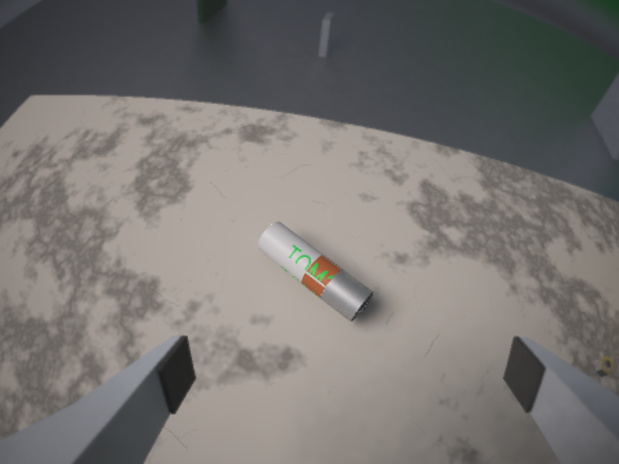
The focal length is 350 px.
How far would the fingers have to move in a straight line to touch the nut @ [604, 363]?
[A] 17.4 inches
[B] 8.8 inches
B

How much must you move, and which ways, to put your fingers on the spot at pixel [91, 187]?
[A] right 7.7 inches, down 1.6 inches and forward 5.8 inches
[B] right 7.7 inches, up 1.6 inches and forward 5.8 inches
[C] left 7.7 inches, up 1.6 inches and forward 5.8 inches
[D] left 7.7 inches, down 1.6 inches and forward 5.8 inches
C

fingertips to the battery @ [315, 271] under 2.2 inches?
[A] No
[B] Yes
A

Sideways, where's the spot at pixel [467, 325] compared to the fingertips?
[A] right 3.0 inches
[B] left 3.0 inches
A

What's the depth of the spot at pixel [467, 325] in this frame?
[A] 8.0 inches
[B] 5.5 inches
A

